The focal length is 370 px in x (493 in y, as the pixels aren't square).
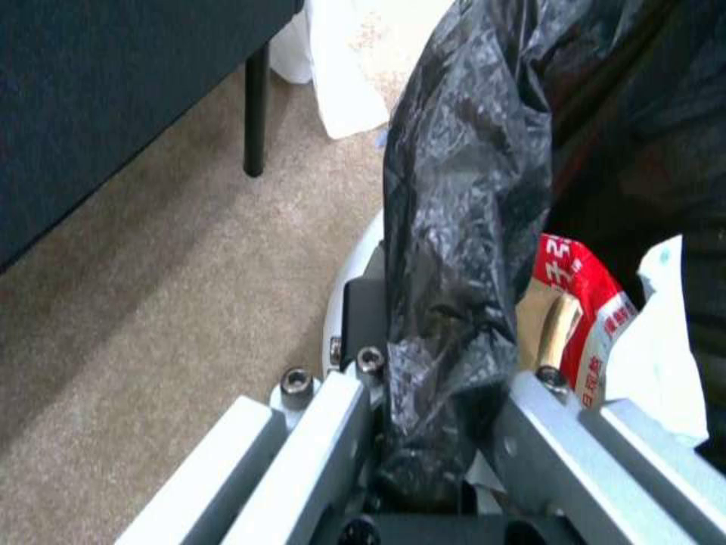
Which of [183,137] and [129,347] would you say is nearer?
[129,347]

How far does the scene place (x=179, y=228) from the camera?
459 millimetres

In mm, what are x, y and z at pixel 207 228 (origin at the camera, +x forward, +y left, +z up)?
(470, 195, 39)

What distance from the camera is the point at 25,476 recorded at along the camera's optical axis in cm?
33.3

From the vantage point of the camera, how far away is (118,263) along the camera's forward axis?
422 mm

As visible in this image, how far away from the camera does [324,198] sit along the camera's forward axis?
0.541 m

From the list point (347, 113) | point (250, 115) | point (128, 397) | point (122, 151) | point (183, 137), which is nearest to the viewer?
point (122, 151)

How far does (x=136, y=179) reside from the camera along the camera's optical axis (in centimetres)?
46.0

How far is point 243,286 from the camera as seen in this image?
1.514 feet

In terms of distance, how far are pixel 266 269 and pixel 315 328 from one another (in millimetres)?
86

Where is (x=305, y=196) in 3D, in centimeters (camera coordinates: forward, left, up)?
(53.3, 7.9, 8.0)

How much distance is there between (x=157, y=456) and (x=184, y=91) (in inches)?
10.71

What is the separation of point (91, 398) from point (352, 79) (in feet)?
1.491

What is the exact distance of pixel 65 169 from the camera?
0.729 ft

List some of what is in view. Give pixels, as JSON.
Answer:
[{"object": "packet", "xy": [586, 318]}]

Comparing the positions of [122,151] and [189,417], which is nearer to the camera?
[122,151]

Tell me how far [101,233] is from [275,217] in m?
0.203

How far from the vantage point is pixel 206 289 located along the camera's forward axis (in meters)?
0.445
